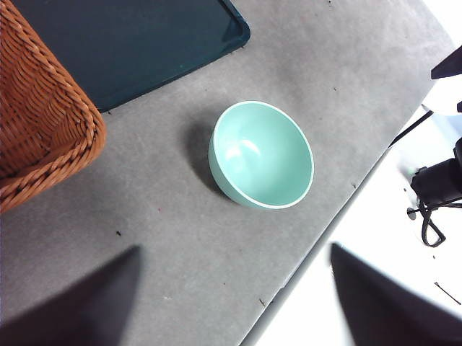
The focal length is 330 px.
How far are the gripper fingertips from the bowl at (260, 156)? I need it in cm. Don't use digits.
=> Twenty-seven centimetres.
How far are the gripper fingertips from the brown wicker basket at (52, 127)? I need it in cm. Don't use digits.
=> Twenty-three centimetres.
